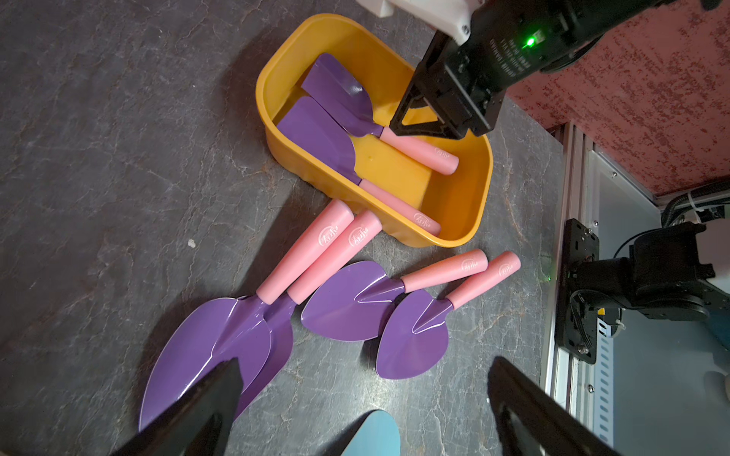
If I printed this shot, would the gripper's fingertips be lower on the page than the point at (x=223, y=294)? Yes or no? yes
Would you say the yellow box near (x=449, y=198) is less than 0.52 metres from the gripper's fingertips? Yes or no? yes
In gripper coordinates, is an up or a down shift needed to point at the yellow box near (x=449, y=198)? down
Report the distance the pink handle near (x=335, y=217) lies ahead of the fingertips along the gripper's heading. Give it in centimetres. 13.8 centimetres
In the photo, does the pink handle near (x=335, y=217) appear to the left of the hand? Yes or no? yes
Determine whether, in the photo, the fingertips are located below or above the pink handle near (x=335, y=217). below
